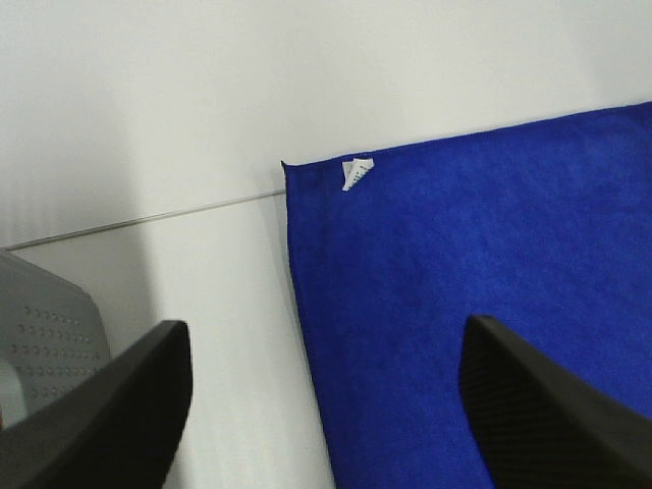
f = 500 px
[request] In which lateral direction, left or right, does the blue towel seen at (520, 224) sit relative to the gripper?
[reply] right
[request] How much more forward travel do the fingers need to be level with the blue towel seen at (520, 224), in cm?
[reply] 27.0
